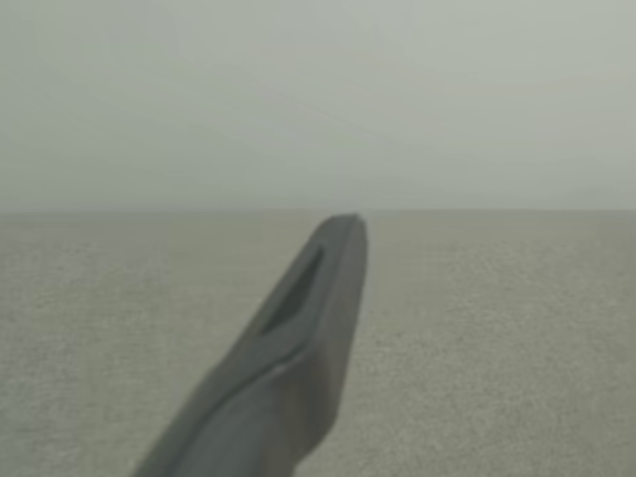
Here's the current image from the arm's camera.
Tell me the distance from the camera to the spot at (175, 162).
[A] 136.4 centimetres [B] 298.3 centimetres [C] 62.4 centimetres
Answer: [C] 62.4 centimetres
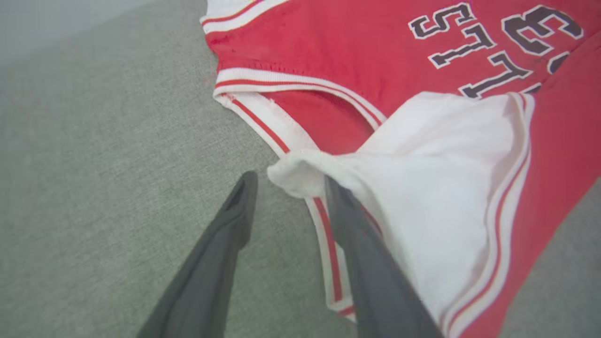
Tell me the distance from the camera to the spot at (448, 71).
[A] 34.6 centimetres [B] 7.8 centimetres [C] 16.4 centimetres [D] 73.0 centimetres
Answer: [C] 16.4 centimetres
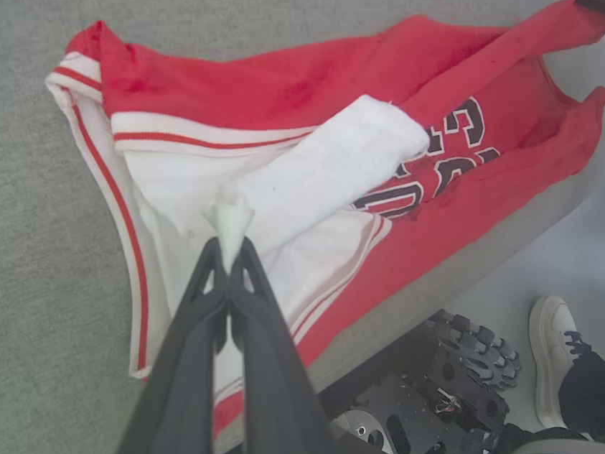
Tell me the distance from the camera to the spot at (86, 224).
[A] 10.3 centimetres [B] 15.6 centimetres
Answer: [B] 15.6 centimetres
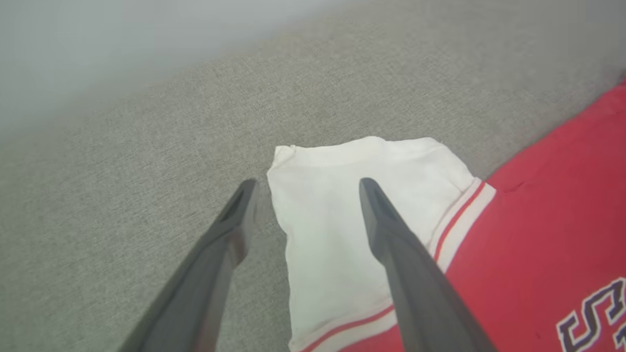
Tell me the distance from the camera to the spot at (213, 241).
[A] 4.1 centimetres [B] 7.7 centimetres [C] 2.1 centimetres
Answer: [B] 7.7 centimetres
